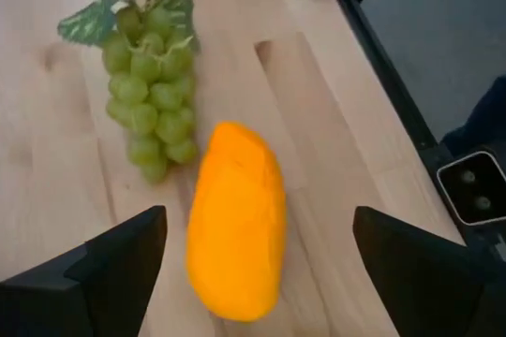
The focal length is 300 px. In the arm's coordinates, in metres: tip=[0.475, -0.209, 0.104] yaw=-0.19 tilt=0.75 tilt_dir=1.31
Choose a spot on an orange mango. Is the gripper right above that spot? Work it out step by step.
Orange mango: at (238, 235)
Where the gripper would land: (245, 246)
Error right in the image ≈ -0.003 m
Error up in the image ≈ 0.006 m
Image right, in the arm's axes = (cos(yaw), sin(yaw)) = (cos(-0.19), sin(-0.19)) = (0.982, -0.189)
Image up, in the arm's axes = (-sin(yaw), cos(yaw)) = (0.189, 0.982)
Move = error right × image right + error up × image up = -0.003 × (0.982, -0.189) + 0.006 × (0.189, 0.982) = (-0.002, 0.006) m
Goal = tip + move = (0.475, -0.209) + (-0.002, 0.006) = (0.473, -0.203) m
Distance to move = √((-0.002)² + 0.006²) = 0.006 m
Lined up (within 0.02 m)? 0.006 < 0.02, so yes
